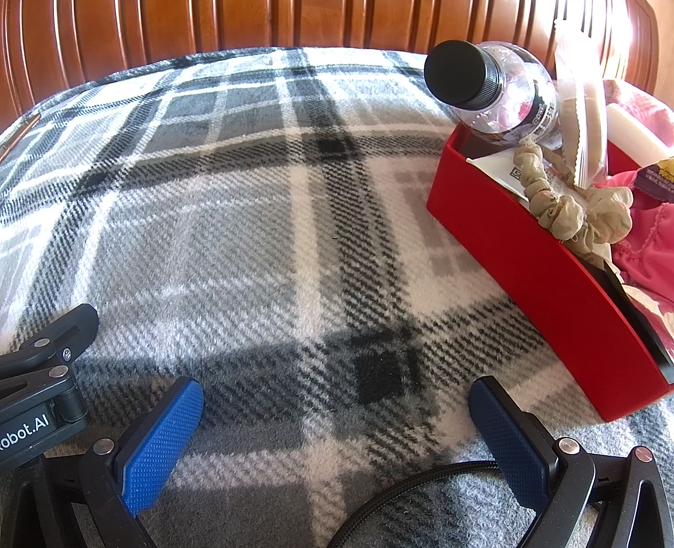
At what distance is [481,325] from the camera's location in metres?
0.093

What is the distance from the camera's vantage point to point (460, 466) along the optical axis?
0.214ft

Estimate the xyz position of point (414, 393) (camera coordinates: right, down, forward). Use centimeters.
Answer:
(2.4, 4.0, 8.0)

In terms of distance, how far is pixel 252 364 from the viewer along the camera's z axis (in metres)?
0.084

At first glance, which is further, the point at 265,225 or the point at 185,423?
the point at 265,225

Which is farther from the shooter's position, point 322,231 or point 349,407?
point 322,231

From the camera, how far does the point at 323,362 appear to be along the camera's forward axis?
86 millimetres

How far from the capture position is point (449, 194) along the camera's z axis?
0.108 meters

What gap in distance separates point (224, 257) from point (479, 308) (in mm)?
106

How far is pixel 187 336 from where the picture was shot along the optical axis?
8.8cm

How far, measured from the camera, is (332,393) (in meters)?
0.080

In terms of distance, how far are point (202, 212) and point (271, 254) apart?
4.8cm

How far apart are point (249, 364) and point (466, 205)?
0.103 m

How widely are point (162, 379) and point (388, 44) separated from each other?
0.551 m

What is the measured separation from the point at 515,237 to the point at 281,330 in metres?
0.093

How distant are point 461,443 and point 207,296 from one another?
107 millimetres

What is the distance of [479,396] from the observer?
2.85 inches

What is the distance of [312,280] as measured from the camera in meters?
0.102

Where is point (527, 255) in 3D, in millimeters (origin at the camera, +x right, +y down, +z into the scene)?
(70, -6, 85)

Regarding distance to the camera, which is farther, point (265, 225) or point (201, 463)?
point (265, 225)

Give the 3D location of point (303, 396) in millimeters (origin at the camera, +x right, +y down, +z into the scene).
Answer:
(-12, 39, 79)
